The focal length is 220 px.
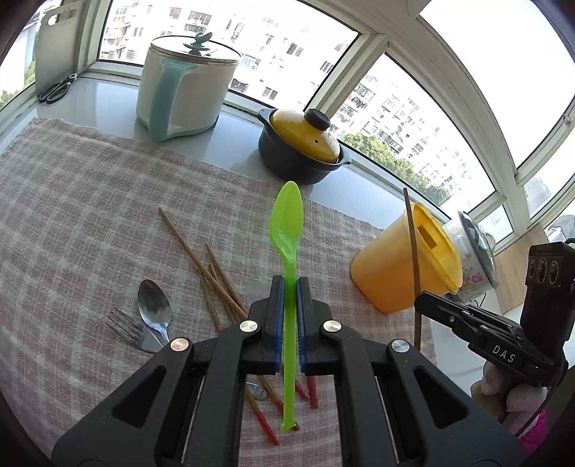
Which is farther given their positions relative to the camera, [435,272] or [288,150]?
[288,150]

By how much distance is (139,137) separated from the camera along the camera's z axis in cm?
28.5

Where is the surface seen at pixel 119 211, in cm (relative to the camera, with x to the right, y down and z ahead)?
(-20.6, -1.9, 21.2)

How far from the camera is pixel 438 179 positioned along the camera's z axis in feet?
2.211

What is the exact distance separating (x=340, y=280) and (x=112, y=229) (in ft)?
1.056

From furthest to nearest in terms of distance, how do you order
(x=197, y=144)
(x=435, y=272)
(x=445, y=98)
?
(x=445, y=98), (x=197, y=144), (x=435, y=272)

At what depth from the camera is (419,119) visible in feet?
1.633

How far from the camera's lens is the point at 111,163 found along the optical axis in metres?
0.233

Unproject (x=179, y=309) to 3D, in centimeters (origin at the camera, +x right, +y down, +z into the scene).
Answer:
(-11.2, 8.5, 19.7)

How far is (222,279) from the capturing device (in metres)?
0.238

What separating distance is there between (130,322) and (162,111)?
0.260m

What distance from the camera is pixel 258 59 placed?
0.399m

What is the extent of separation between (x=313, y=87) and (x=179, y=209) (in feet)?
1.387

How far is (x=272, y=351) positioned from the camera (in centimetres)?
6.7

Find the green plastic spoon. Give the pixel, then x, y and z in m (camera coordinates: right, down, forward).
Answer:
(286, 230), at (-0.001, 0.002, 0.127)

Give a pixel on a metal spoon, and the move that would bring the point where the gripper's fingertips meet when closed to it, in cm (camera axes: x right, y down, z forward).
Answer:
(155, 309), offset (-13.2, 4.7, 5.0)

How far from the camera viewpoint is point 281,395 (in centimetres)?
19.2

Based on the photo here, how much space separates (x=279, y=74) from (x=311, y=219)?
1.172 ft

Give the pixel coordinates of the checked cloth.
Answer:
(90, 216)

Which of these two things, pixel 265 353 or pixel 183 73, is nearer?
pixel 265 353
